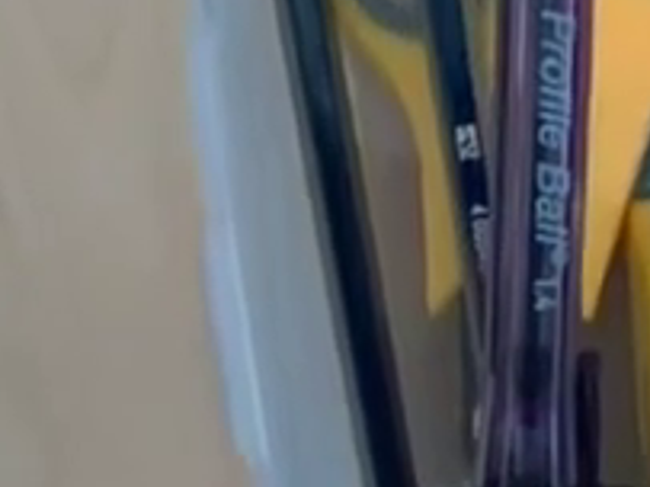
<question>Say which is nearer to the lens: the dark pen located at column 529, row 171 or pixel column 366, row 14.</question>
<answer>The dark pen located at column 529, row 171.</answer>
